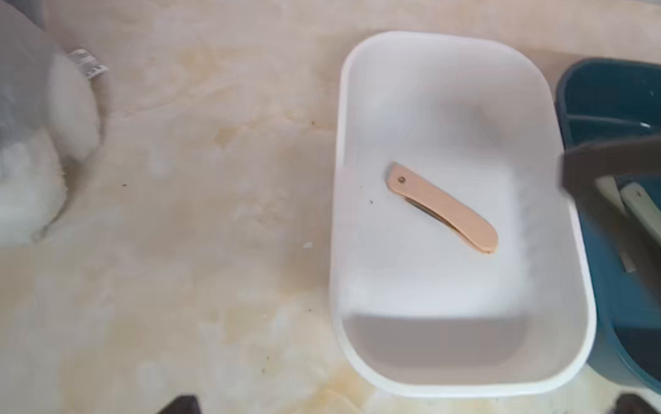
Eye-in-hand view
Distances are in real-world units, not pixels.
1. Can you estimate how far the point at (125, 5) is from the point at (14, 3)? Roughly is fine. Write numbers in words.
Eight centimetres
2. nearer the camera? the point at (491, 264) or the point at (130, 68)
The point at (491, 264)
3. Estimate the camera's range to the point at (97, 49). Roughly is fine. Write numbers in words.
Thirty-nine centimetres
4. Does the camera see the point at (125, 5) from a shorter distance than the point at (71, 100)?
No
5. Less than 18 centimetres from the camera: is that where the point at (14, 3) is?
No
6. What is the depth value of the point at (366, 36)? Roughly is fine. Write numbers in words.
Forty-one centimetres
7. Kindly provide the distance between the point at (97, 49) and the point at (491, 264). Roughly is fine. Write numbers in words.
Thirty-seven centimetres
